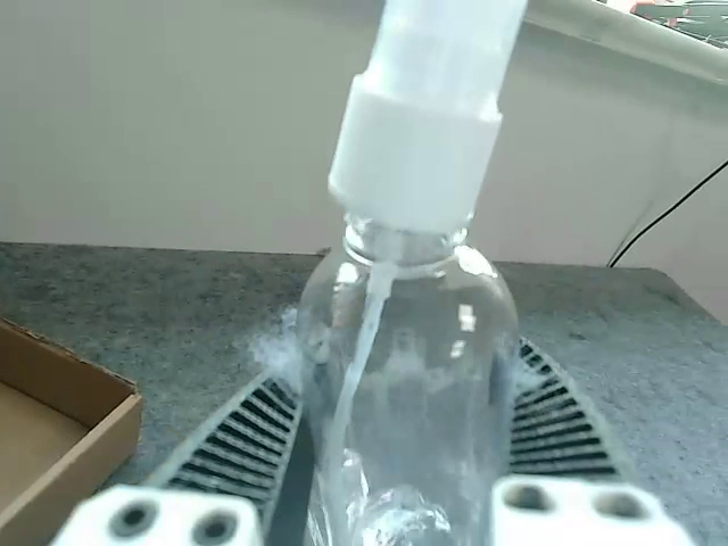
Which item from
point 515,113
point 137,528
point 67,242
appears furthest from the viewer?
point 515,113

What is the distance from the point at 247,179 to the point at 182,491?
36.1cm

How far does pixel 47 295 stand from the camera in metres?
0.350

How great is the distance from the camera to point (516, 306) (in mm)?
505

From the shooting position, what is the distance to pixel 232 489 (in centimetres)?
8.7

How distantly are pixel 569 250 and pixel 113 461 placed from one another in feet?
1.726

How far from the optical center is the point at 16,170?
1.172ft

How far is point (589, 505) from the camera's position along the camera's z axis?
0.073 m

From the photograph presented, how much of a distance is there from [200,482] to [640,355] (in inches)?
19.54

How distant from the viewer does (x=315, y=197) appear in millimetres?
450

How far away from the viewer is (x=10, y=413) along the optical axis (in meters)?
0.265

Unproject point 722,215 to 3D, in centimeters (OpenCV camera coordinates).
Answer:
(46.8, -7.3, 66.8)

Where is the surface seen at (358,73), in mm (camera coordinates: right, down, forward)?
(-4, -155, 400)

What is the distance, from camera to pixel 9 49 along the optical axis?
316 millimetres

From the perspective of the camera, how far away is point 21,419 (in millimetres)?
264

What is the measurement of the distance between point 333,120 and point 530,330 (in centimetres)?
25.7

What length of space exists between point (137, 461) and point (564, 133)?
0.460 meters

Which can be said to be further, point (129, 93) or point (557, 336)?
point (557, 336)

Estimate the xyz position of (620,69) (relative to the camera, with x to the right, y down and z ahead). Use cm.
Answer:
(24.2, -19.1, 48.5)

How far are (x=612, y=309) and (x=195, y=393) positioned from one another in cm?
44.2

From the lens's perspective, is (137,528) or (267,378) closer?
(137,528)

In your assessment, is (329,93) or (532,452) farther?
(329,93)

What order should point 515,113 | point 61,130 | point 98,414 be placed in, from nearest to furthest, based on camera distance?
point 98,414
point 61,130
point 515,113
